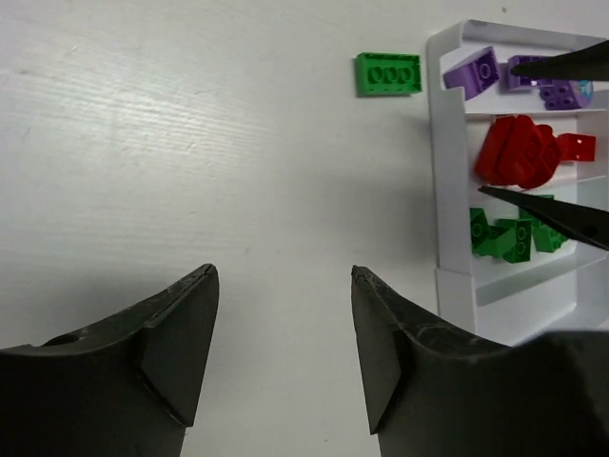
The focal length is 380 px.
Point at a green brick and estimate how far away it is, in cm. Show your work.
Location: (383, 73)
Edge pixels: (388, 53), (388, 94)
Size in the image = 94 - 53 = 41 px
Real size: about 3.4 cm
Distance from the camera = focal length * real size / size in the image = 380 * 3.4 / 41 = 31.5 cm
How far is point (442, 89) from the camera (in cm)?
34.0
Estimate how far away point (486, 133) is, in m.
0.392
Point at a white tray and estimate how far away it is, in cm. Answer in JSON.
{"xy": [523, 288], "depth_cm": 40.5}
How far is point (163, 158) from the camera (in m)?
0.247
